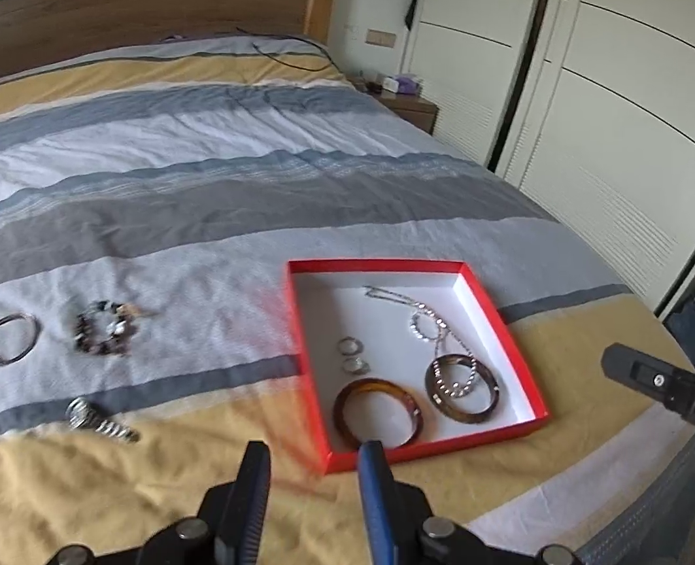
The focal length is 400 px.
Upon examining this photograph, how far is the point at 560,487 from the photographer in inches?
11.04

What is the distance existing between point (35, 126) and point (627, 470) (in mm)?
1328

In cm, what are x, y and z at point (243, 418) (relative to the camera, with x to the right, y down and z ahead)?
(-8.0, 10.4, 28.9)

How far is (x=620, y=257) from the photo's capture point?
1129 mm

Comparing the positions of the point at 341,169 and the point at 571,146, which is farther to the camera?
the point at 571,146

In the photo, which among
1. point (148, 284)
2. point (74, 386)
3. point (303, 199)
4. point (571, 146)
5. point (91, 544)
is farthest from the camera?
point (571, 146)

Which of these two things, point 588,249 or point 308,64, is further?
point 308,64

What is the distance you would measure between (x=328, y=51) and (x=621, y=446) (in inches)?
79.60

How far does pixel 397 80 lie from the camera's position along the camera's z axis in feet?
5.926

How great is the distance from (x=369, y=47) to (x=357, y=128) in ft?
4.239

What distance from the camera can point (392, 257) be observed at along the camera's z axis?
0.479 m

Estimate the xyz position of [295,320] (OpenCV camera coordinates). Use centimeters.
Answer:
(-4.4, 3.2, 34.0)

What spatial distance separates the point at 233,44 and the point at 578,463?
1635 millimetres

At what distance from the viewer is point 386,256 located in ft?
1.567

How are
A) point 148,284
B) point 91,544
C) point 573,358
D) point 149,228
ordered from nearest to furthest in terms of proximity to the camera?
point 91,544
point 148,284
point 573,358
point 149,228

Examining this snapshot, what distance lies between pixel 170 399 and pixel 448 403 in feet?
0.783

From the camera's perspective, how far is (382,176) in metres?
0.673

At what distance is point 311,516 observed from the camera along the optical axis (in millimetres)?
236

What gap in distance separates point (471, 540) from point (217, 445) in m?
0.244

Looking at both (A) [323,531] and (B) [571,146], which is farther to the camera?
(B) [571,146]

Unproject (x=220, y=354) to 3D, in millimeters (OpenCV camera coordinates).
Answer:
(-111, 61, 332)

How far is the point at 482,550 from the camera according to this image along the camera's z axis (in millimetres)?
63

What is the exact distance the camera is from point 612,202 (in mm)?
1128
